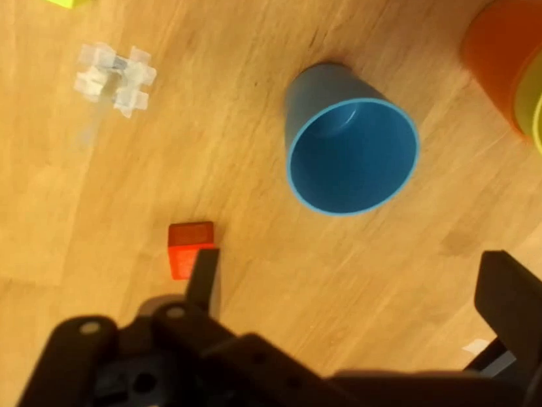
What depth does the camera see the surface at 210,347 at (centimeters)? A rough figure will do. About 10cm.
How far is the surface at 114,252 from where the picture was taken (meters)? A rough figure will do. Estimated at 0.40m.
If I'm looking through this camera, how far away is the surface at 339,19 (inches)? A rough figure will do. Its depth is about 12in.
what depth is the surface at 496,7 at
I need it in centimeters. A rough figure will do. That's 31cm.
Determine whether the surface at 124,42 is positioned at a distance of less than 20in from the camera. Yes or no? Yes
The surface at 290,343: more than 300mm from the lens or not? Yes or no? Yes
